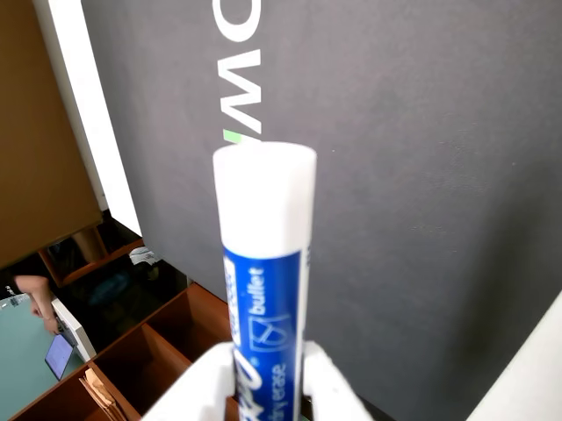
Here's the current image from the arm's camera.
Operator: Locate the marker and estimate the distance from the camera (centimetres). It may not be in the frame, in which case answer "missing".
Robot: (263, 263), 8.2 cm
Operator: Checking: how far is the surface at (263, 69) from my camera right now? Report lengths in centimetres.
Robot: Depth: 22.1 cm.
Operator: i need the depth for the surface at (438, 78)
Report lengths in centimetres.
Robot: I'd estimate 15.2 cm.
